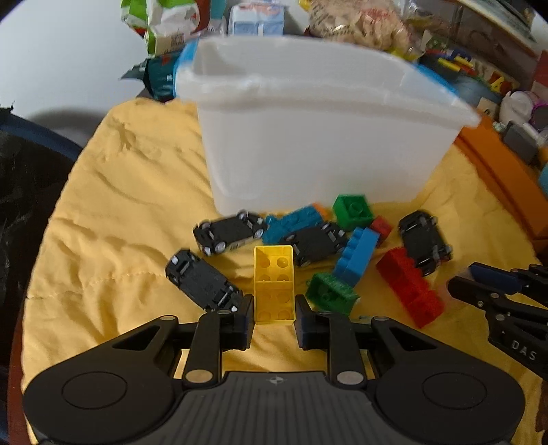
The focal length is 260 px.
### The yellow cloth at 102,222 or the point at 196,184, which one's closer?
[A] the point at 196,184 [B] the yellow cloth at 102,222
B

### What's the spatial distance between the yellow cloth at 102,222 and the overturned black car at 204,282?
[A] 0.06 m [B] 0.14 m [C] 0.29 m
B

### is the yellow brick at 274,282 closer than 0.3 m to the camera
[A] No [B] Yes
B

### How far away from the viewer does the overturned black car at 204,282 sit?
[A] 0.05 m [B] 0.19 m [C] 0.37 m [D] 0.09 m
B

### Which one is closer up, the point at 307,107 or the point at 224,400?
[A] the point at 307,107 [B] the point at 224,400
B

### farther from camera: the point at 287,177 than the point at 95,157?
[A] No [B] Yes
A

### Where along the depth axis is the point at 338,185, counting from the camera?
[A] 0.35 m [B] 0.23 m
B

